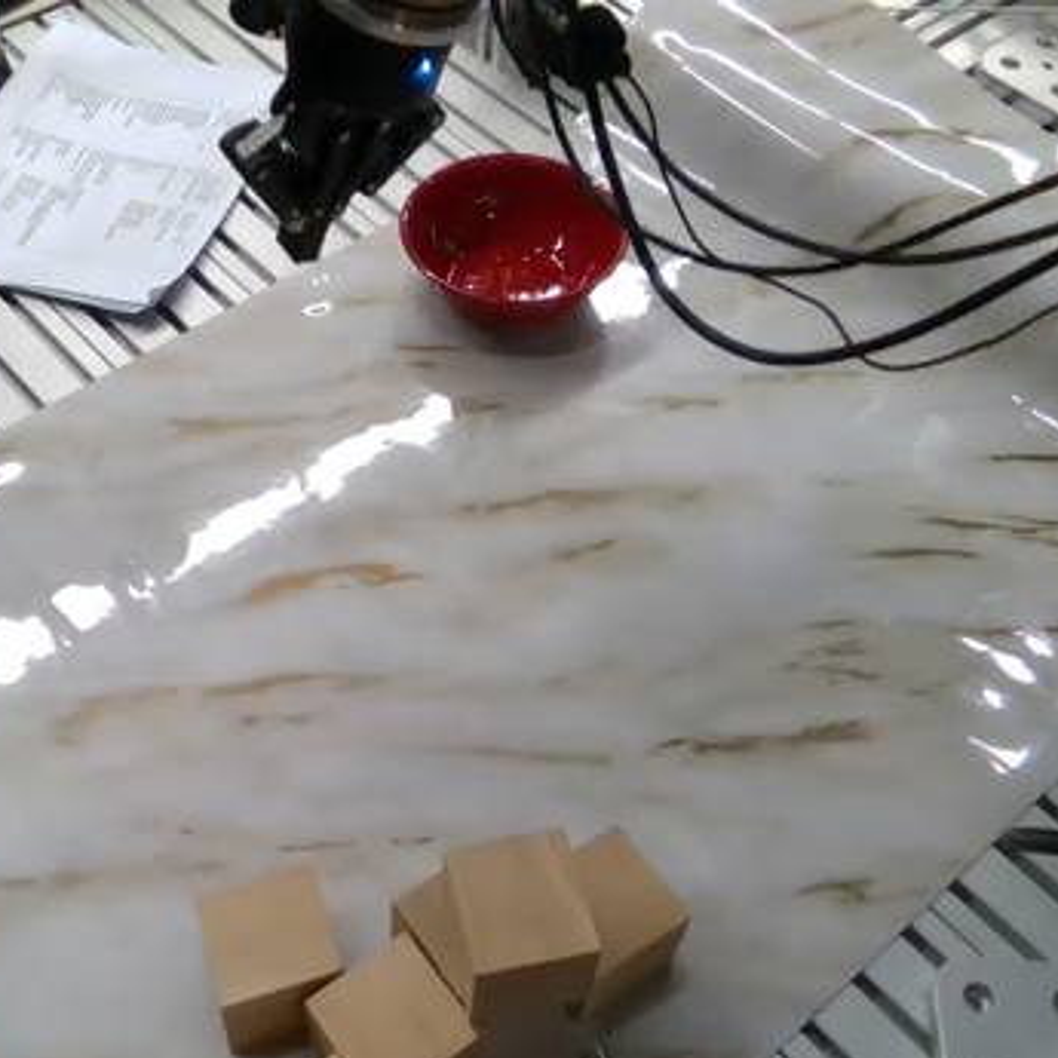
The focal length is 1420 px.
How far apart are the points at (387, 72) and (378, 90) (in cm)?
1.0
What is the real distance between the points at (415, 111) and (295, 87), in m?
0.092
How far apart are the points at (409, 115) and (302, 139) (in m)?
0.074
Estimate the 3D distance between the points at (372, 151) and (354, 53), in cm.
8.7
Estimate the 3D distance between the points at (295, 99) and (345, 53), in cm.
4.0
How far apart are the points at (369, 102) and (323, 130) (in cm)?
4.1
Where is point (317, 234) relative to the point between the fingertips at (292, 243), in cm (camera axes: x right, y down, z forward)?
1.4, -0.1, -1.6
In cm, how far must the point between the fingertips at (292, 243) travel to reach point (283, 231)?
2.2
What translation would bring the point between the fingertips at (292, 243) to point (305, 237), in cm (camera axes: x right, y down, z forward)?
0.8, 0.1, -2.1
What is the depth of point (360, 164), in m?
0.704
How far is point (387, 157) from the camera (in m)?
0.725
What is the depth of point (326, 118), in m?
0.665
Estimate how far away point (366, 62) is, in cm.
62.0
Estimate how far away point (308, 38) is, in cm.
62.5
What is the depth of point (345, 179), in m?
0.717
